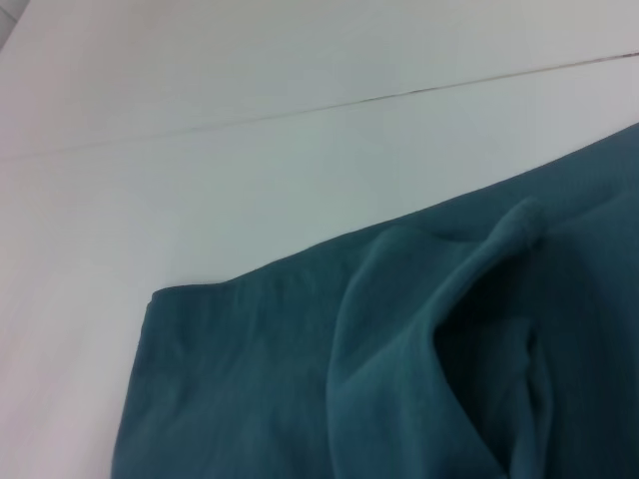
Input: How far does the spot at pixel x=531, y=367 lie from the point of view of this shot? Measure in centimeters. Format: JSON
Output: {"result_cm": 21.6}
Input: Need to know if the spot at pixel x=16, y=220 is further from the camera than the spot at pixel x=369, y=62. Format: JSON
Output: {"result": true}
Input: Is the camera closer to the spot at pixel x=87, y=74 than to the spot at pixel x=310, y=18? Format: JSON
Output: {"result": false}
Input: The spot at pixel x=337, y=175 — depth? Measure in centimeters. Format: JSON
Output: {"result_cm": 34.6}
